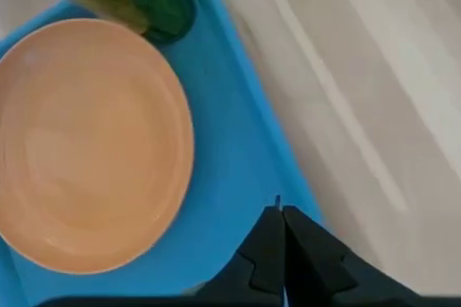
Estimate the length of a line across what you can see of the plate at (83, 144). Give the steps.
Real size ≈ 25.2 cm
Opposite edges: (81, 19), (81, 273)
Apparent size = 273 − 19 = 254 px
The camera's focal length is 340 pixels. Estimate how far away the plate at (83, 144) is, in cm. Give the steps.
Depth = focal length × real size / apparent size = 340 × 25.2 / 254 = 33.7 cm
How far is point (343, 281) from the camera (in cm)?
6.1
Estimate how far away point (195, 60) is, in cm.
34.2
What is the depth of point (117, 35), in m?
0.323
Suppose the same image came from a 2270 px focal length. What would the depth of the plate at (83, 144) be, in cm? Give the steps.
Depth = focal length × real size / apparent size = 2270 × 25.2 / 254 = 225.2 cm
